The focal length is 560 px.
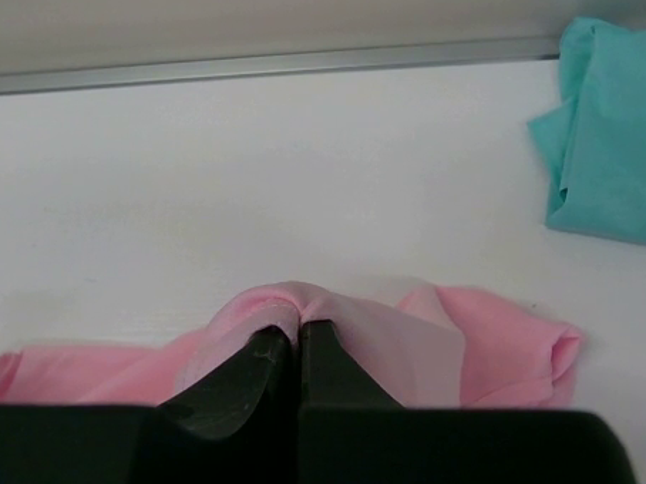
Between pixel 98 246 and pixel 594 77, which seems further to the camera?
pixel 98 246

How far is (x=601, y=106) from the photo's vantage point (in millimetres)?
448

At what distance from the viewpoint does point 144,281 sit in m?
0.499

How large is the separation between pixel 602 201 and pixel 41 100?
1.841 ft

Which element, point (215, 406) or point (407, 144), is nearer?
point (215, 406)

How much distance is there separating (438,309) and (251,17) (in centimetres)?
32.7

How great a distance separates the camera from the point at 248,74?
567 mm

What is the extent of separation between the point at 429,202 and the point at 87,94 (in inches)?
14.99

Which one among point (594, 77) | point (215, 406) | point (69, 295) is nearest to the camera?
point (215, 406)

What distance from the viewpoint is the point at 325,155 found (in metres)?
0.516

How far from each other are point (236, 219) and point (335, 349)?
41.0 centimetres

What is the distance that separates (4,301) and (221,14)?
0.336 meters

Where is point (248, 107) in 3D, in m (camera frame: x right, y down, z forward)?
(-0.074, -0.133, 0.551)

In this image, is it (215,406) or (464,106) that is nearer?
(215,406)

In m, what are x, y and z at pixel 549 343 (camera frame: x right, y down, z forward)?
(0.162, 0.073, 0.398)

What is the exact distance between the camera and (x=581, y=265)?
0.441m

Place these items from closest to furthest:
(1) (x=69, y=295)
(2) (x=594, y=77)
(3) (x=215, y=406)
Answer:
(3) (x=215, y=406)
(2) (x=594, y=77)
(1) (x=69, y=295)

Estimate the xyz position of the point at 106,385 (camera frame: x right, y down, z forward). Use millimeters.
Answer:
(-181, 119, 464)

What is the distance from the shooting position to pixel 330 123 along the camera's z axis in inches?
20.78

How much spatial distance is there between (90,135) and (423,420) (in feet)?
1.975

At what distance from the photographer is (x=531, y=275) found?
44.4cm

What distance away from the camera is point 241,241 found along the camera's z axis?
49.8cm

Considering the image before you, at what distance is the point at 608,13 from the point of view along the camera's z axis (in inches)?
19.85
